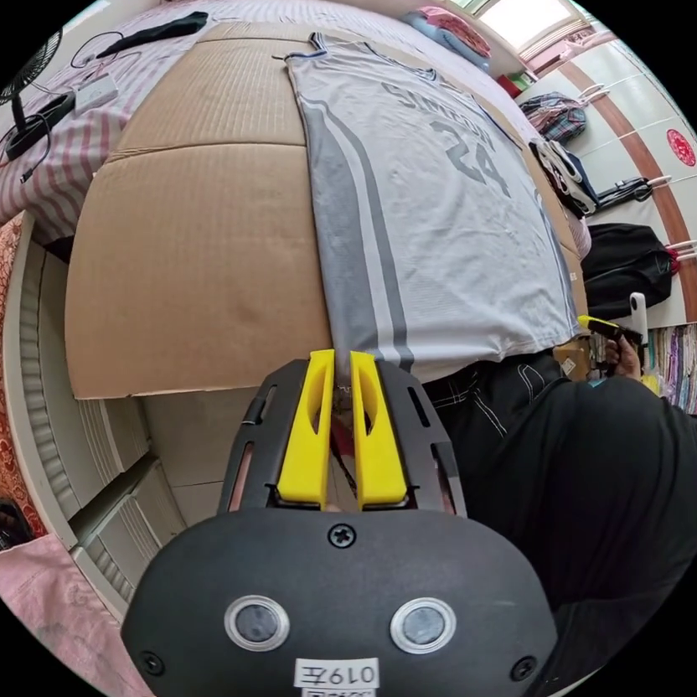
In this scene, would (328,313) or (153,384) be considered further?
(328,313)

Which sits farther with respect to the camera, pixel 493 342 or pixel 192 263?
pixel 493 342

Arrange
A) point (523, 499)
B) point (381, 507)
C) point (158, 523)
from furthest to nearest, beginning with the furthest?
1. point (158, 523)
2. point (523, 499)
3. point (381, 507)

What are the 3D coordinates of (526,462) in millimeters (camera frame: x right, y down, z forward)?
(223, 138, 223)

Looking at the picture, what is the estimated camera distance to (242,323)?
0.157 m

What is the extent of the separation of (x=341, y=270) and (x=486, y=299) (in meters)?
0.191

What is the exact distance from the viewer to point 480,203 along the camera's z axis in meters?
0.287

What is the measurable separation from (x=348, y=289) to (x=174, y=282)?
13.6cm

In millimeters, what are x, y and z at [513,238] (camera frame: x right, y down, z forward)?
(279, -184, 316)

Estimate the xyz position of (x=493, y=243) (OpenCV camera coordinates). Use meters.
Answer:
(0.209, -0.151, 0.286)

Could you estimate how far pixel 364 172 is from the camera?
0.212m

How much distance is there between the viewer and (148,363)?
0.412 feet

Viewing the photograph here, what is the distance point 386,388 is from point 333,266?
12.8 centimetres

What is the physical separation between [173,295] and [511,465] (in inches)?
15.36

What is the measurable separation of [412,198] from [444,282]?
0.104 m

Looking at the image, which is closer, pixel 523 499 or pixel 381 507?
pixel 381 507

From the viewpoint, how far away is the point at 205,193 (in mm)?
153

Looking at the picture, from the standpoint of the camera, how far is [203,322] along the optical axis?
146 millimetres

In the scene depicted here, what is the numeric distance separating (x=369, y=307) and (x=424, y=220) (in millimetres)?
131

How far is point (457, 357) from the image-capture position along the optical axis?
0.235 metres

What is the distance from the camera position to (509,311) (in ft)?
0.933

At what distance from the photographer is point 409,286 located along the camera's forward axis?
21.8 cm

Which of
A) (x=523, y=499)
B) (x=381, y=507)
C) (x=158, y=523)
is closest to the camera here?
(x=381, y=507)
